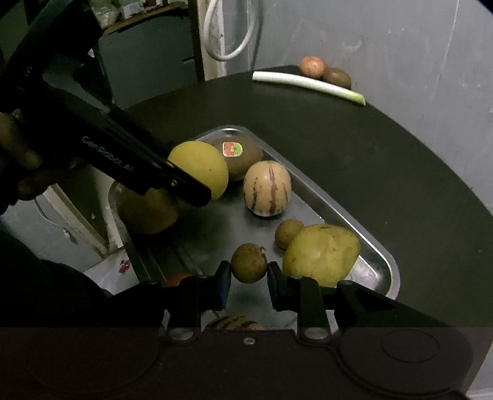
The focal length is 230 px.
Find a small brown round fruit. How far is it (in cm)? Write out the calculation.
Pixel: (249, 261)
Opposite edges: (248, 243), (248, 283)
Apparent size = 283 - 243 = 40 px
Real size ~ 2.4 cm
Distance = focal length * real size / apparent size = 230 * 2.4 / 40 = 13.8 cm
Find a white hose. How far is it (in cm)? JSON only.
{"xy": [208, 36], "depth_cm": 45.6}
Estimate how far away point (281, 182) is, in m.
0.20
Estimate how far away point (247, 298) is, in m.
0.19
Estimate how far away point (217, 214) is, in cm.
24.2
